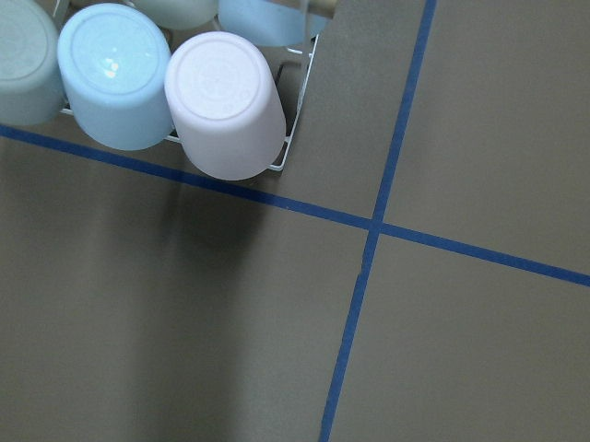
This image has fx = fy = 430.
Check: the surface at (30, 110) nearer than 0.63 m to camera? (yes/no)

Yes.

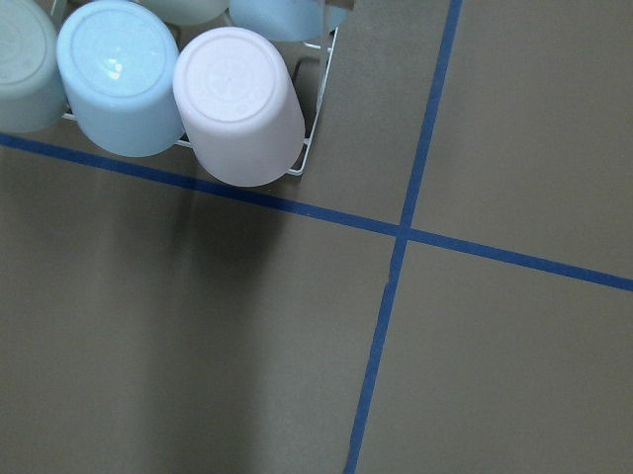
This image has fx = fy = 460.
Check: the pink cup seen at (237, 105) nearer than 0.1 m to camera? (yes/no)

No.

